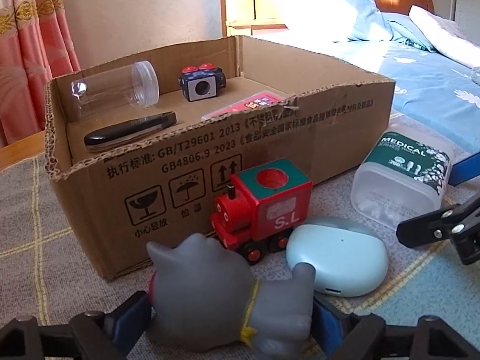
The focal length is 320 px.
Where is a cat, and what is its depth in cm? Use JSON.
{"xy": [226, 298], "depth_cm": 12.4}
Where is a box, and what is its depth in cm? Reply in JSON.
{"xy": [188, 174], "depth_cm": 15.9}
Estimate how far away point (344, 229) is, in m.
0.17
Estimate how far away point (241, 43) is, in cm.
36.7
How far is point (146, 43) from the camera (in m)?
1.19
